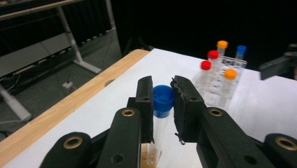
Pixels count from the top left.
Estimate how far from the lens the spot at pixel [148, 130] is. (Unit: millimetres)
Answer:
79
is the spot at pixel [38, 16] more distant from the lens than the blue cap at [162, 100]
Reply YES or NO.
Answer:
YES.
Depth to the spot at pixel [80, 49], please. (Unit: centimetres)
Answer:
211.8
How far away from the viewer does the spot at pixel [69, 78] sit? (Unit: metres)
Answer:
1.574
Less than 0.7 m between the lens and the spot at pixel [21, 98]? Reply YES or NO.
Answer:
NO.
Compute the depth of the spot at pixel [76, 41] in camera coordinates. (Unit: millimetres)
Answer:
2118
